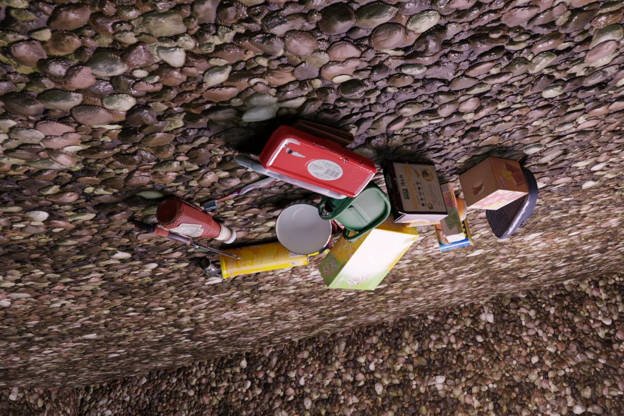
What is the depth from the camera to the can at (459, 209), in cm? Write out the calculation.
Edge pixels: (403, 223), (467, 214)
Real span across the line of sight ≈ 15.0 cm
Span in the image = √((467 − 403)² + (223 − 214)²) = 65 px
Focal length ≈ 530 px
Distance = focal length × real span ÷ span in the image = 530 × 15.0 ÷ 65 = 122.3 cm
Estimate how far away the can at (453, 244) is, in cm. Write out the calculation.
Edge pixels: (437, 239), (470, 232)
Real span across the line of sight ≈ 8.6 cm
Span in the image = √((470 − 437)² + (239 − 232)²) = 34 px
Distance = focal length × real span ÷ span in the image = 530 × 8.6 ÷ 34 = 134.1 cm
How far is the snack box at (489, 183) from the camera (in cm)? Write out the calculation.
Edge pixels: (464, 197), (521, 169)
Real span across the line of sight ≈ 13.5 cm
Span in the image = √((521 − 464)² + (197 − 169)²) = 64 px
Distance = focal length × real span ÷ span in the image = 530 × 13.5 ÷ 64 = 111.8 cm
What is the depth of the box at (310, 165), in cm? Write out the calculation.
Edge pixels: (264, 145), (368, 182)
Real span across the line of sight ≈ 18.1 cm
Span in the image = √((368 − 264)² + (182 − 145)²) = 110 px
Distance = focal length × real span ÷ span in the image = 530 × 18.1 ÷ 110 = 87.2 cm
